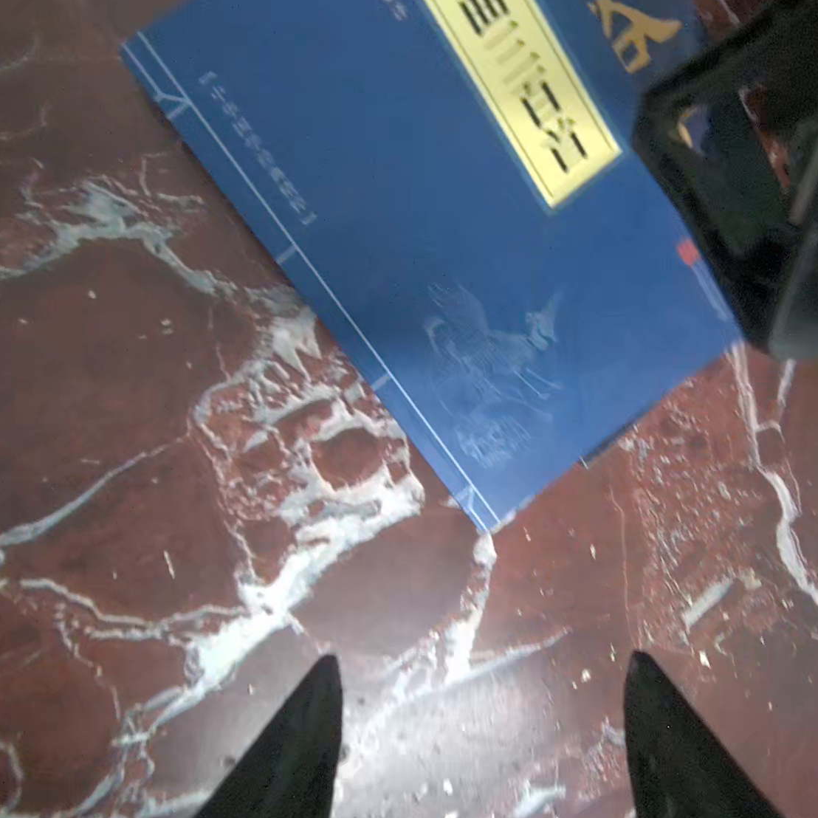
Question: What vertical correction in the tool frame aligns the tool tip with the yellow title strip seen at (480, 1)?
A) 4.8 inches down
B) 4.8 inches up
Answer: B

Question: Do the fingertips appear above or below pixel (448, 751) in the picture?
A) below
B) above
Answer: B

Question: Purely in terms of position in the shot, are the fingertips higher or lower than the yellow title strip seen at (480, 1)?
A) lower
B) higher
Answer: A

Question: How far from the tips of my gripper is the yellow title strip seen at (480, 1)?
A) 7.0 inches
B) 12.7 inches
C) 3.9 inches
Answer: A

